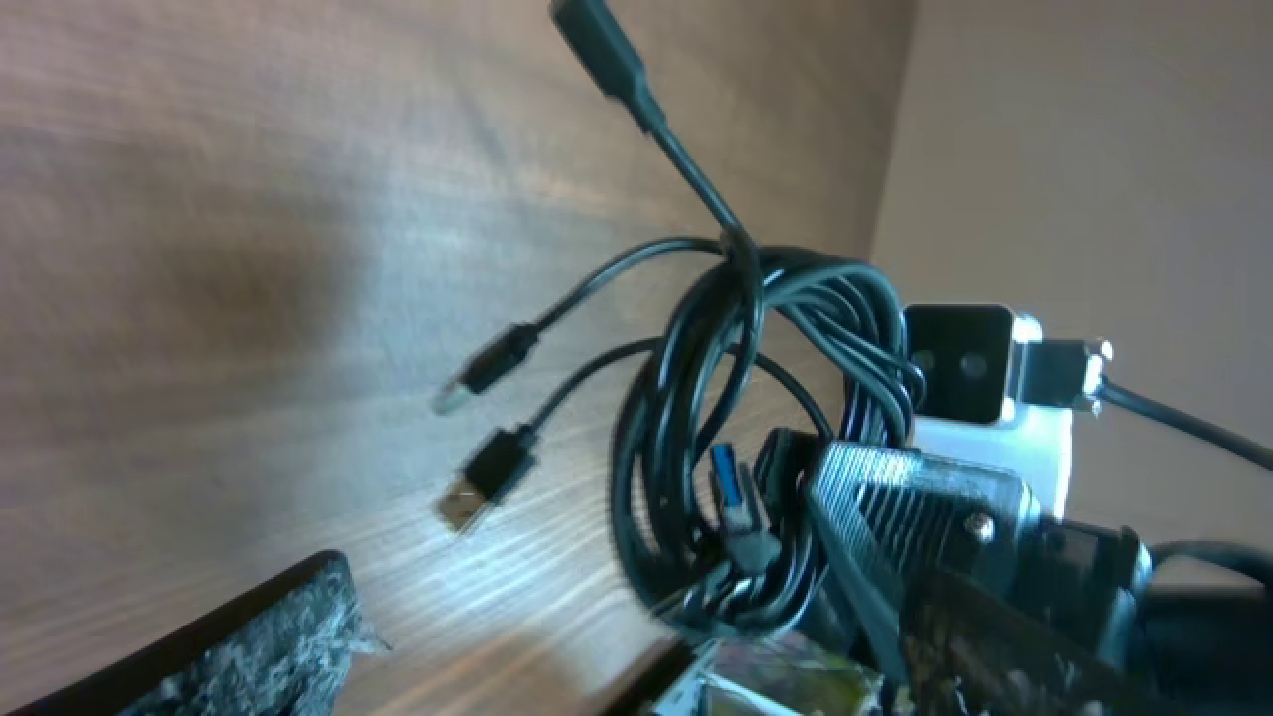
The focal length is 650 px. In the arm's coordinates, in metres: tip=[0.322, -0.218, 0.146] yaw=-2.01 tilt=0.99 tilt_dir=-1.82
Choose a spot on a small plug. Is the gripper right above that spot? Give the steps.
Small plug: at (502, 464)
Going straight down, the gripper lands at: (158, 382)
Offset right in the picture ~ 0.040 m
Offset up in the picture ~ -0.014 m
Picture right, in the arm's axes = (cos(yaw), sin(yaw)) = (cos(-2.01), sin(-2.01)) = (-0.425, -0.905)
Picture up, in the arm's axes = (-sin(yaw), cos(yaw)) = (0.905, -0.425)
Move = offset right * picture right + offset up * picture up = 0.040 * (-0.425, -0.905) + (-0.014) * (0.905, -0.425) = (-0.030, -0.030) m
Goal = tip + move = (0.322, -0.218) + (-0.030, -0.030) = (0.292, -0.248) m
Length of the move = sqrt((-0.030)**2 + (-0.030)**2) = 0.042 m
Lined up (within 0.02 m)? 0.042 >= 0.02, so no
